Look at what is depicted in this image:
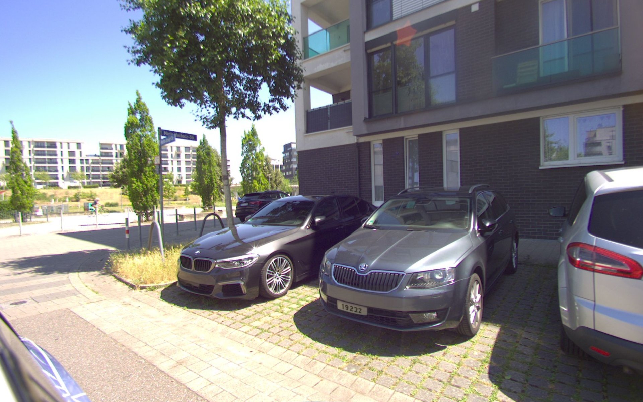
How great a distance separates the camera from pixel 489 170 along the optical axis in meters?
9.18

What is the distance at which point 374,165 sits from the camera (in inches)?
459

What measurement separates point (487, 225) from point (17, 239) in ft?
56.1

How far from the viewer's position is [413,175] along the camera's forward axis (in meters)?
10.8

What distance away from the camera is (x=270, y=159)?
5307cm

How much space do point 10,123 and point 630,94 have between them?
33651mm

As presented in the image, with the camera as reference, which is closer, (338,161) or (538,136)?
(538,136)

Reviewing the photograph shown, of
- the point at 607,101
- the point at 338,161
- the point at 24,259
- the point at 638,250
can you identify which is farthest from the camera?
the point at 338,161

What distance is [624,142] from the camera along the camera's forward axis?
750cm

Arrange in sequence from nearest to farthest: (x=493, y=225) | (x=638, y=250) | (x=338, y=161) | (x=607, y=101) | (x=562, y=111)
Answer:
(x=638, y=250)
(x=493, y=225)
(x=607, y=101)
(x=562, y=111)
(x=338, y=161)

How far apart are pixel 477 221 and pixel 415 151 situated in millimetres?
6326

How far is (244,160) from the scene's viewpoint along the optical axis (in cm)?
2747

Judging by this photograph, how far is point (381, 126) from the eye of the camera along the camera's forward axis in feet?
34.7

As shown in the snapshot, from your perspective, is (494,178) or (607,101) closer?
(607,101)

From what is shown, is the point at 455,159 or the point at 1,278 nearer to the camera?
the point at 1,278

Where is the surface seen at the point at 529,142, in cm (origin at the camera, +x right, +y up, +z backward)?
(546, 143, -857)

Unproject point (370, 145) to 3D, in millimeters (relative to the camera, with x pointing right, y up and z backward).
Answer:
(1873, 1817, -11566)

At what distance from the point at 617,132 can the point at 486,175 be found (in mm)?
2857

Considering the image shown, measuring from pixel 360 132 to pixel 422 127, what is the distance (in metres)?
1.98

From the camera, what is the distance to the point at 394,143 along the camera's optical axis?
430 inches

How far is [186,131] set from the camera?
785 cm

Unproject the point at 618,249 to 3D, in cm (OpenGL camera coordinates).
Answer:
(206, -33, -228)

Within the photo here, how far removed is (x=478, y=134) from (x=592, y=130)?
248 centimetres
